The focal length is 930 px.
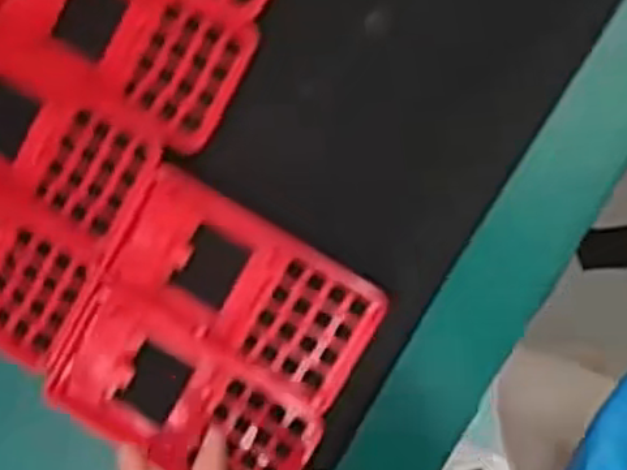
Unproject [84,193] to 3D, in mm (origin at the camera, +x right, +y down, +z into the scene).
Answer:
(-108, -20, 435)

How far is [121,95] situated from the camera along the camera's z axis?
17.36 inches

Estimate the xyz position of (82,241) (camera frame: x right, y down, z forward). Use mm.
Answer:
(-110, 3, 441)

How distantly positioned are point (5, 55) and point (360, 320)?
0.688 ft

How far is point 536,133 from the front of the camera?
1.504ft

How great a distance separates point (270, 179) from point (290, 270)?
0.043m

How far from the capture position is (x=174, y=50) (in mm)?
431

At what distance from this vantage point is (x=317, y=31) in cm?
42.5

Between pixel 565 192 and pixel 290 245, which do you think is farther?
pixel 565 192

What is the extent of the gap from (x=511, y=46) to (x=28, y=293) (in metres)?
0.258

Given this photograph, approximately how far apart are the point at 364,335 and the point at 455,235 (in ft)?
0.251

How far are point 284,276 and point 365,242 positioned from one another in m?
0.045

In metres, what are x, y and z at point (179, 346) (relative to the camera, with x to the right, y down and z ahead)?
(-0.062, 0.052, 0.431)

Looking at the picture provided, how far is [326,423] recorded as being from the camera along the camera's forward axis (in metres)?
0.423

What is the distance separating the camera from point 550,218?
0.467m

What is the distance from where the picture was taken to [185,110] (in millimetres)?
431

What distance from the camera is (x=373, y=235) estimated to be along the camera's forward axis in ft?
1.462

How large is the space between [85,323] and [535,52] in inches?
9.78

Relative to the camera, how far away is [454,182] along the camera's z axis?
455 millimetres
